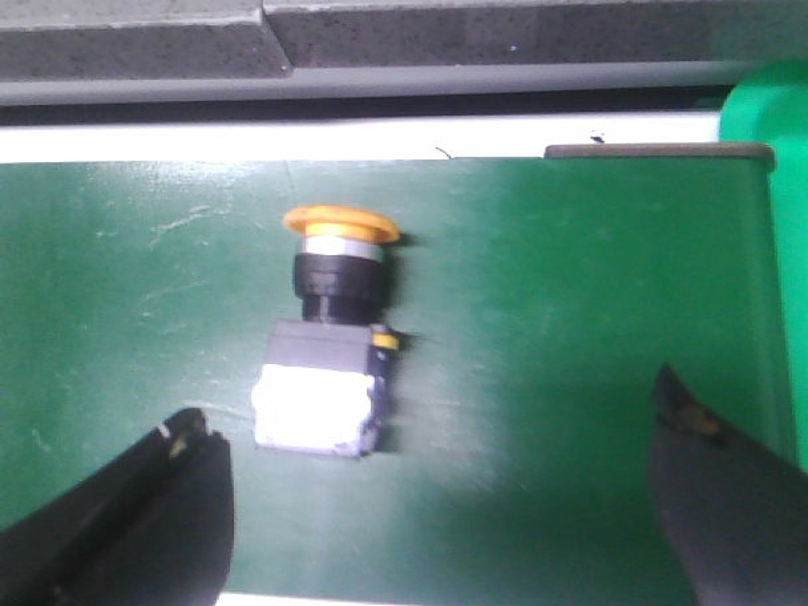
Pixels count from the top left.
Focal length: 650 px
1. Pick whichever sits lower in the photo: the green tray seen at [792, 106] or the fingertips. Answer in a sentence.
The fingertips are lower in the photo.
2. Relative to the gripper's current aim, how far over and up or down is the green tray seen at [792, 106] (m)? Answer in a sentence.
The move is 0.152 metres right and 0.038 metres up.
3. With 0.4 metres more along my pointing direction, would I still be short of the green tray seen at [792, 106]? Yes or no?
No
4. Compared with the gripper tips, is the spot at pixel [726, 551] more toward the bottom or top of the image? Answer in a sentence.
The spot at pixel [726, 551] is nearer the bottom of the image than the gripper tips.
